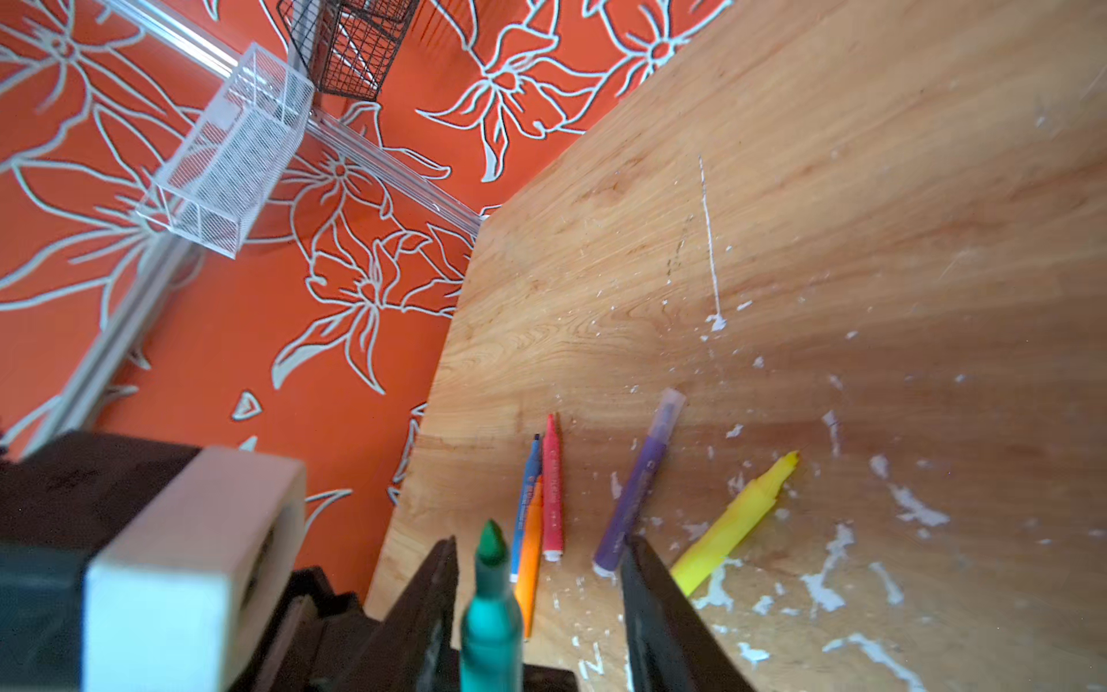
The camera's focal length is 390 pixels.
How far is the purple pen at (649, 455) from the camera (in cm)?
26.2
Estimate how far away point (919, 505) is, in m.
0.17
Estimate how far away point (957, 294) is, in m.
0.19
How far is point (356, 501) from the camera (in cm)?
65.7
